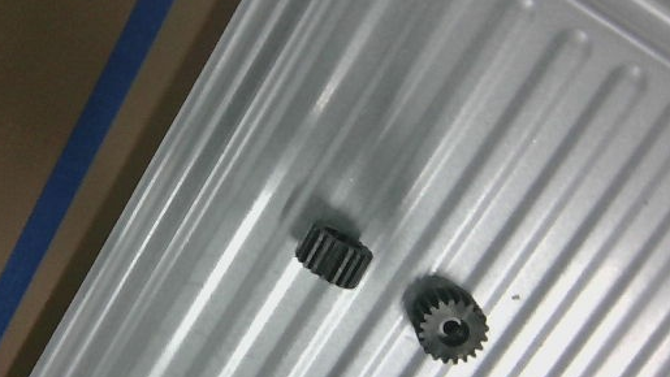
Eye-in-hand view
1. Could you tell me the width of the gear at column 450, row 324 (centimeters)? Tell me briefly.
Looks like 2.0 centimetres.
